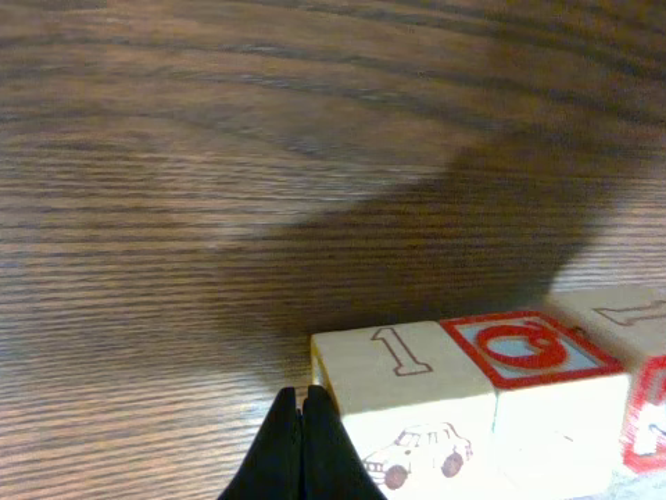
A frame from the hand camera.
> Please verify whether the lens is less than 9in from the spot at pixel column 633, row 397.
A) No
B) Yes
B)
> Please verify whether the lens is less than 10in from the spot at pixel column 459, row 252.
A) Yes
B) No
A)
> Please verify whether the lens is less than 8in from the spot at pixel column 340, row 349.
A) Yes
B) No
A)
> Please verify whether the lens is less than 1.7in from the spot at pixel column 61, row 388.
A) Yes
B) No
B)
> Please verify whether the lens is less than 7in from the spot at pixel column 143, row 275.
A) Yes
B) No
A)
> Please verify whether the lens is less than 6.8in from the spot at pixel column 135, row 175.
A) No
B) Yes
B)
